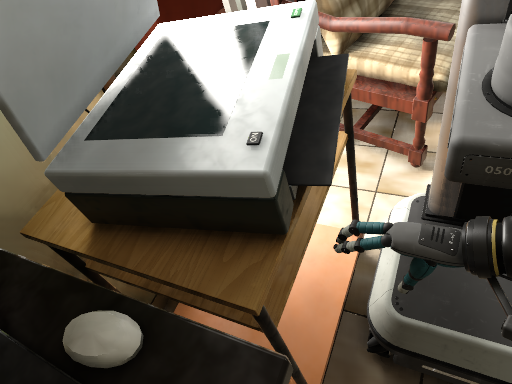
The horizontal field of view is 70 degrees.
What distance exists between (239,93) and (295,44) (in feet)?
0.470

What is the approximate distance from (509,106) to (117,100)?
1.932ft

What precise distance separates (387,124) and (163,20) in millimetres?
1634

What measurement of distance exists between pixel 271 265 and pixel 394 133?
49.99 inches

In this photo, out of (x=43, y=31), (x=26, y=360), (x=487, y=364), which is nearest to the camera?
(x=26, y=360)

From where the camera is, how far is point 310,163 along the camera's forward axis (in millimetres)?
546

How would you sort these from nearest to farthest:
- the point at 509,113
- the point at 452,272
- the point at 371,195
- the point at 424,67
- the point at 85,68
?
the point at 509,113 < the point at 85,68 < the point at 452,272 < the point at 424,67 < the point at 371,195

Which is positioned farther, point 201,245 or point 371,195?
point 371,195

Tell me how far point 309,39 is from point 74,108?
41.1cm

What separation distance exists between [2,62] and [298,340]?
0.914m

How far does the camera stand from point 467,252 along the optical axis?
37.1cm

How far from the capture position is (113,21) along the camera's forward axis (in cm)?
63.4

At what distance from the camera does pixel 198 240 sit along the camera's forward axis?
0.564 meters

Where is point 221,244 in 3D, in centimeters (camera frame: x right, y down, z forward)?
(-5.2, 7.9, 54.8)

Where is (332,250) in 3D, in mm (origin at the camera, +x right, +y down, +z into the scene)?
(245, 188, 1168)

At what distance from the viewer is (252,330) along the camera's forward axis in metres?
1.064

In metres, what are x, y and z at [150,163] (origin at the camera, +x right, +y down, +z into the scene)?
(-0.144, -0.039, 0.497)

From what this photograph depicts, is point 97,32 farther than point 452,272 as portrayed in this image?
No

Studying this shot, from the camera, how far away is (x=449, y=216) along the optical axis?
966 mm

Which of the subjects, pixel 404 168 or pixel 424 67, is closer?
pixel 424 67

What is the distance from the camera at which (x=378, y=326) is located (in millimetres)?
901

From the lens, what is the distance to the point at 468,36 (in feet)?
1.907

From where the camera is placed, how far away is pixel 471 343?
78.8 centimetres
